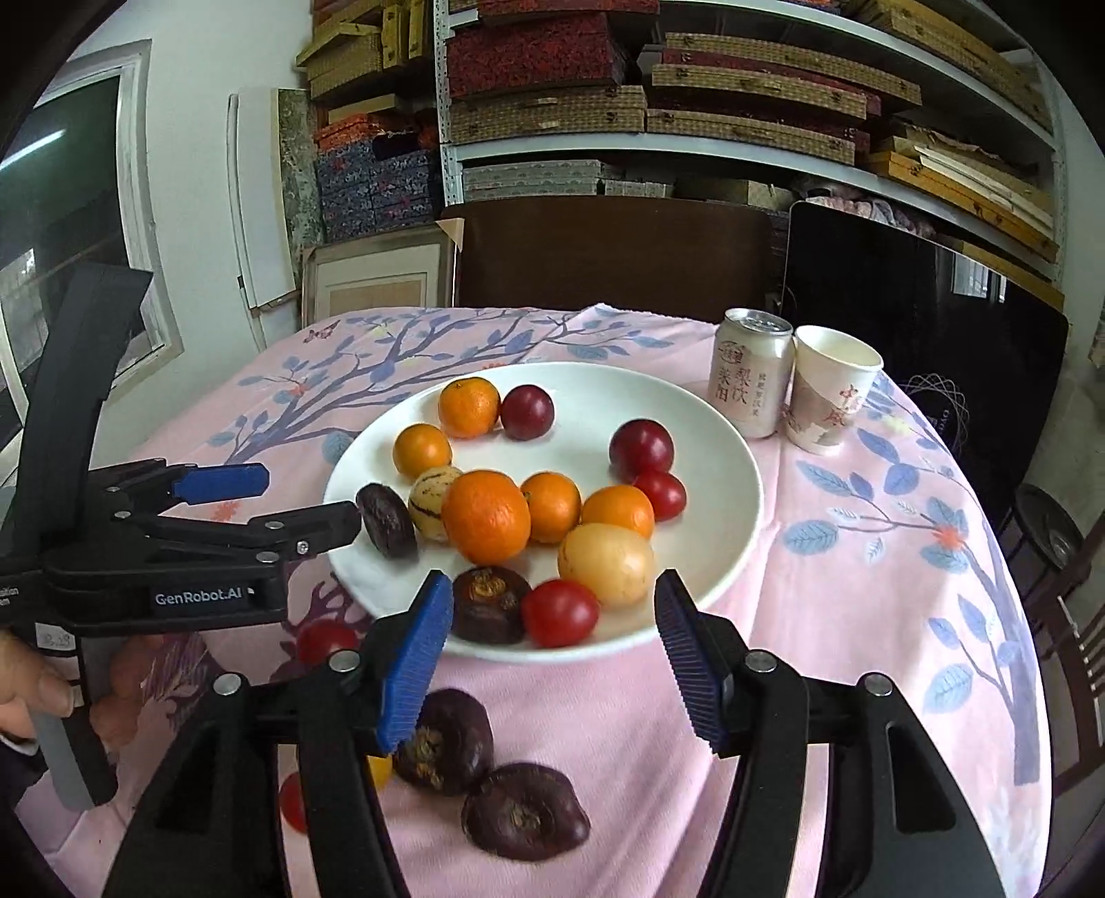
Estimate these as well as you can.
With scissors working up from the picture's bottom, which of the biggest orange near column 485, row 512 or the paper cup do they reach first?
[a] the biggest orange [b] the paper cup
a
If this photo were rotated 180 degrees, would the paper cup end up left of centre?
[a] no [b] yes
b
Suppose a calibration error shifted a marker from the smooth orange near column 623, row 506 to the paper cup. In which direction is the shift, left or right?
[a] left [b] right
b
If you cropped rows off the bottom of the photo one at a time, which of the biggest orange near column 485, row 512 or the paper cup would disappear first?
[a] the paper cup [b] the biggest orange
b
